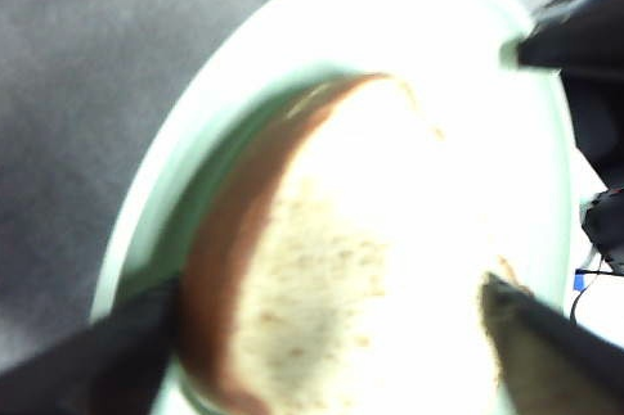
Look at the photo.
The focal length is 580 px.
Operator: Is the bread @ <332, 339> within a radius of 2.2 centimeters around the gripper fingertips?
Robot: yes
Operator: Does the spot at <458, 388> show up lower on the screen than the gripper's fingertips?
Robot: yes
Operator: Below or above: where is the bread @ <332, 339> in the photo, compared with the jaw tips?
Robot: below
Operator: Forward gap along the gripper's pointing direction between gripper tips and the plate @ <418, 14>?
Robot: around 64 millimeters
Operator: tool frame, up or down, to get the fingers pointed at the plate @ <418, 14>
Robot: up
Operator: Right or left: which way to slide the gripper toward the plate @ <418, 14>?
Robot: right
